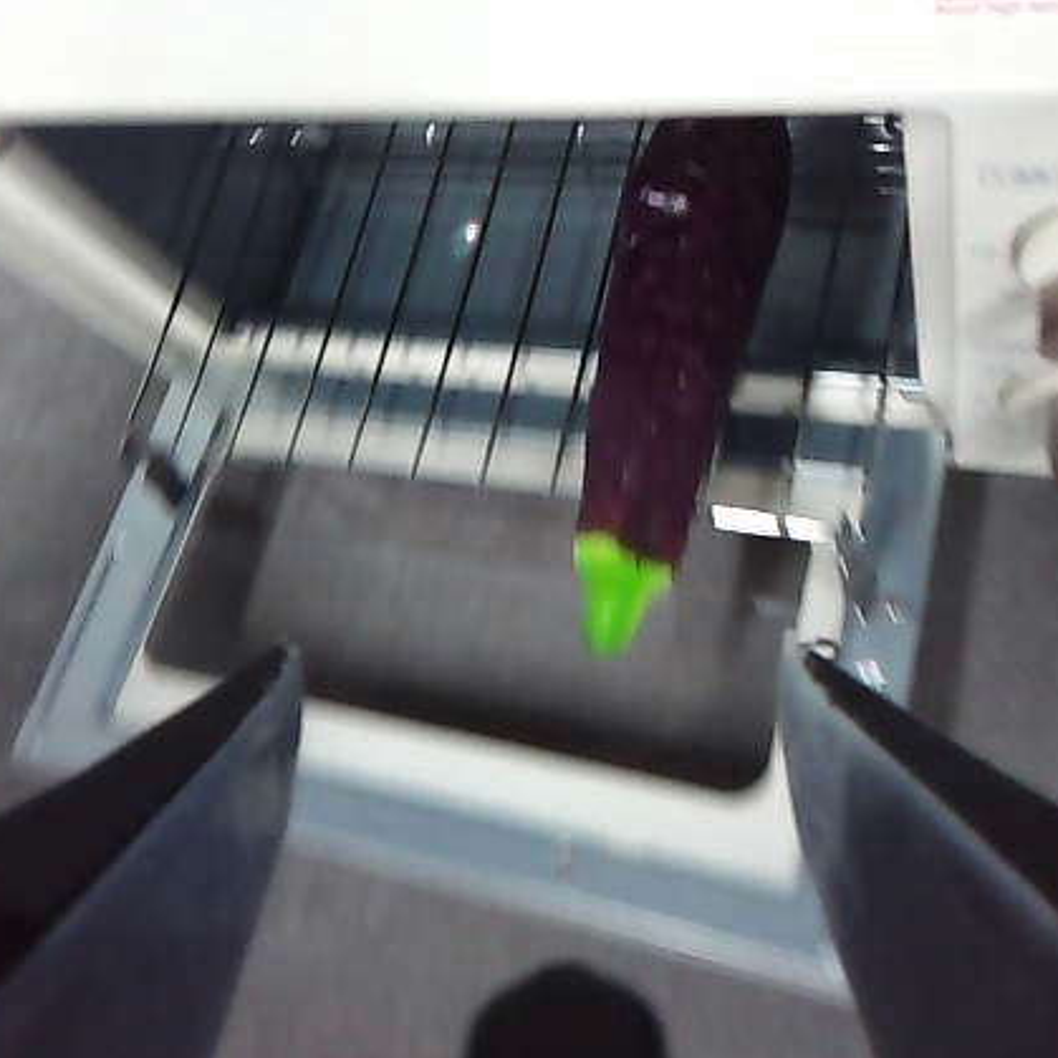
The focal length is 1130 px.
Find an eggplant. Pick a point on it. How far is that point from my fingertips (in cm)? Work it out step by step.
Where the fingertips would meet: at (549, 675), depth ~ 13.4 cm
Eggplant: at (708, 188), depth ~ 30.6 cm
Ahead = object depth - fingertip depth = 30.6 - 13.4 = 17.2 cm
Right of the fingertips ~ 4.2 cm
Down from the fingertips ~ -9.8 cm
Distance = sqrt(ahead**2 + right**2 + down**2) = sqrt(17.2**2 + 4.2**2 + (-9.8)**2) = 20.2 cm
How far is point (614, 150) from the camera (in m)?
0.430
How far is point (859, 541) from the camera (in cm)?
33.4
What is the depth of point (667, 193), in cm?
30.9
